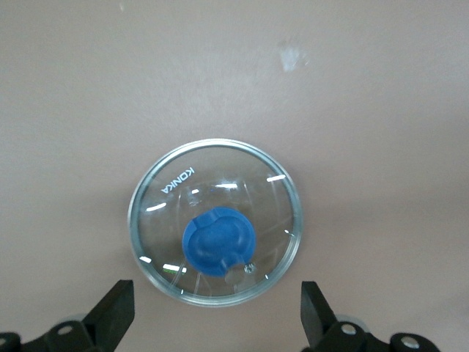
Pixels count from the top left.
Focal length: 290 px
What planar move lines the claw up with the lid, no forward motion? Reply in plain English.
It needs 0.7cm left and 2.5cm up.
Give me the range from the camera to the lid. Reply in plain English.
It's roughly 23.9cm from the lens.
